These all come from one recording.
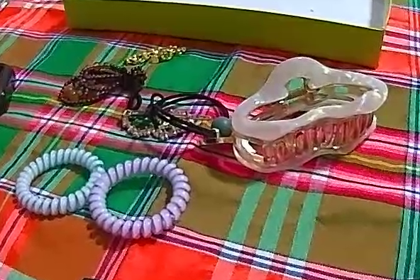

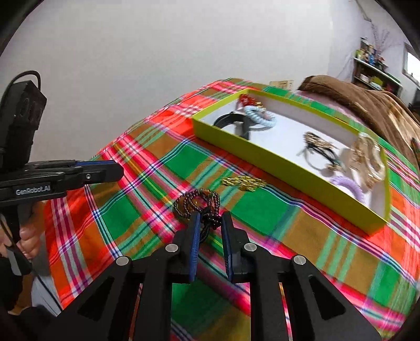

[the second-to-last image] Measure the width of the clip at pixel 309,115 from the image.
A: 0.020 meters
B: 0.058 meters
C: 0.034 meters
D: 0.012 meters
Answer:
B: 0.058 meters
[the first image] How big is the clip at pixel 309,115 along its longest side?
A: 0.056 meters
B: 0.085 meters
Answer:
B: 0.085 meters
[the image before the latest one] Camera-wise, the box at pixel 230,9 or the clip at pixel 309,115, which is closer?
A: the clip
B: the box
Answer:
A: the clip
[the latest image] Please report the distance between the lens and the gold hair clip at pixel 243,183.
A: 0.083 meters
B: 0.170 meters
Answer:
B: 0.170 meters
